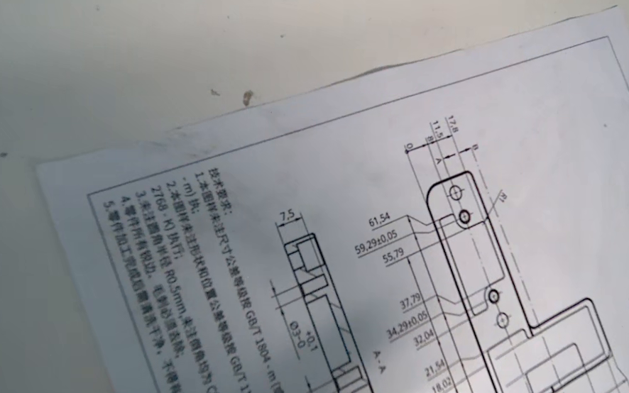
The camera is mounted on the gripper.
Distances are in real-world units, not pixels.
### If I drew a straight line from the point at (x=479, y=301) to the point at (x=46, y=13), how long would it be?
About 5.5 inches.

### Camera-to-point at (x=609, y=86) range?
The camera is 7.0 inches from the point at (x=609, y=86).

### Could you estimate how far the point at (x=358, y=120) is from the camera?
The camera is 5.6 inches from the point at (x=358, y=120).

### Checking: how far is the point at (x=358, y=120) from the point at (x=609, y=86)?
Looks like 4.3 inches.

